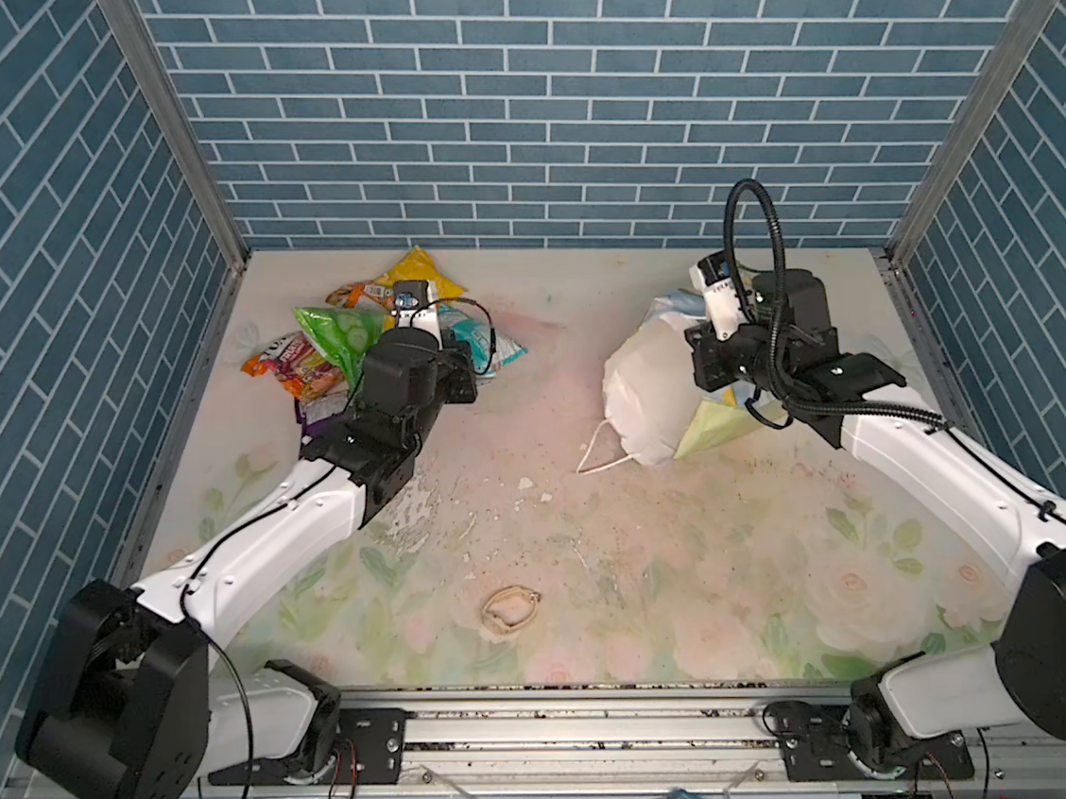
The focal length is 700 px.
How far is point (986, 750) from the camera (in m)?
0.704
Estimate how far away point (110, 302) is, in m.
0.918
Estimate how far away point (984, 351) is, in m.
1.056
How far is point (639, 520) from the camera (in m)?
0.924
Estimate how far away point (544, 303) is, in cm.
118.2
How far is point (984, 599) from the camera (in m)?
0.858
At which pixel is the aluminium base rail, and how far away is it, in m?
(467, 738), 0.768 m
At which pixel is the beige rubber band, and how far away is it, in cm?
(488, 619), 82.6 cm
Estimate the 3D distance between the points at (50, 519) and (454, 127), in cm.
73.9
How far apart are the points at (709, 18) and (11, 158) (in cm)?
86.3
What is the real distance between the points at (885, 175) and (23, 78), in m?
1.209
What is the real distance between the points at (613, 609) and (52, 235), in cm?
80.0
